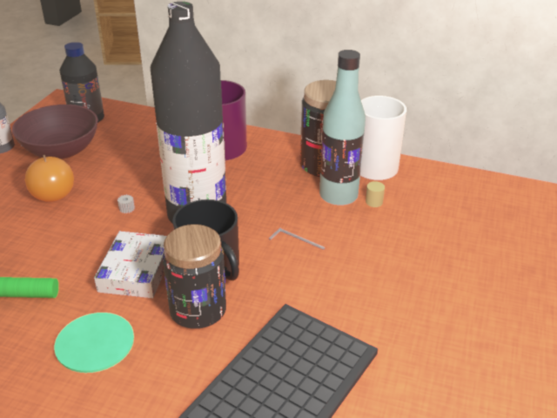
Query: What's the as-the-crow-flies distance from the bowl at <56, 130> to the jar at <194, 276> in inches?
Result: Roughly 20.9 in.
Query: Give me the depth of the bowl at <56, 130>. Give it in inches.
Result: Around 45.8 in.
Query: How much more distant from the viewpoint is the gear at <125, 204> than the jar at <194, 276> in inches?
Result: It's 9.0 in deeper.
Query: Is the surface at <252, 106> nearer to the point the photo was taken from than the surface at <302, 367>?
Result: Nope.
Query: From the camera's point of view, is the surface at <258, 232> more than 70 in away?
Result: Nope.
